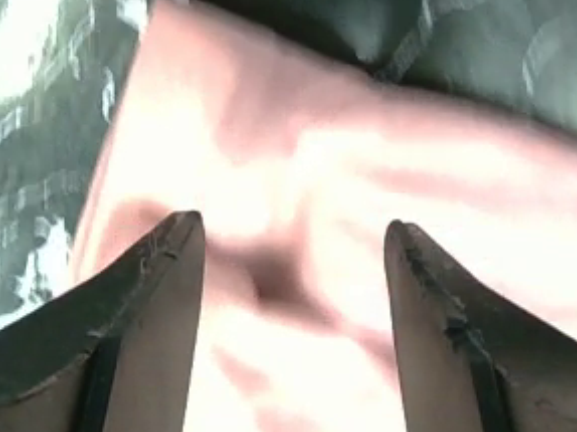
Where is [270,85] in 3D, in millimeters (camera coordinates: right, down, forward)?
(-4, -27, 162)

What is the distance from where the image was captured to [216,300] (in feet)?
0.607

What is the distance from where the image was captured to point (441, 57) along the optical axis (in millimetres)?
162

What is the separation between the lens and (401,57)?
162 millimetres

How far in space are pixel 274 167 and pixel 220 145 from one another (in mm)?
12

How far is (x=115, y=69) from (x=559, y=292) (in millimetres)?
114

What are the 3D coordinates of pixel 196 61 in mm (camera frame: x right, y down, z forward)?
(-19, -32, 160)

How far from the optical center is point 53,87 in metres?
0.170

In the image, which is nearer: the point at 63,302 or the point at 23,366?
the point at 23,366

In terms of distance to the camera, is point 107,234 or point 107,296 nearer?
point 107,296

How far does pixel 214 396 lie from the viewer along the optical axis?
8.01 inches

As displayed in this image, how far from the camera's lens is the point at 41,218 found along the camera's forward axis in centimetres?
19.3

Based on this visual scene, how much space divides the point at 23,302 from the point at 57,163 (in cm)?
4.7

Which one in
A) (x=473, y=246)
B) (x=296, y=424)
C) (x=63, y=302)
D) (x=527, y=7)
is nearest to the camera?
(x=63, y=302)

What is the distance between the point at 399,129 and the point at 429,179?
13 mm

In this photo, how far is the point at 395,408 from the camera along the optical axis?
0.208m

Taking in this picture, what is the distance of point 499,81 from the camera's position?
16.4 cm

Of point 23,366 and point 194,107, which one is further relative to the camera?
point 194,107

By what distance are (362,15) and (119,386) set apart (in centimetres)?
9.5

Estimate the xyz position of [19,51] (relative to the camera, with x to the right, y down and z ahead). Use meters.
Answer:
(-0.057, -0.035, 0.165)

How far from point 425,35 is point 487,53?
0.046ft

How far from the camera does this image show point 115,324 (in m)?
0.094

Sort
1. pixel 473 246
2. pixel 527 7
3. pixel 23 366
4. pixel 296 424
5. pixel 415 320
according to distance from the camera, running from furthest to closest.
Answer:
pixel 296 424
pixel 473 246
pixel 527 7
pixel 415 320
pixel 23 366
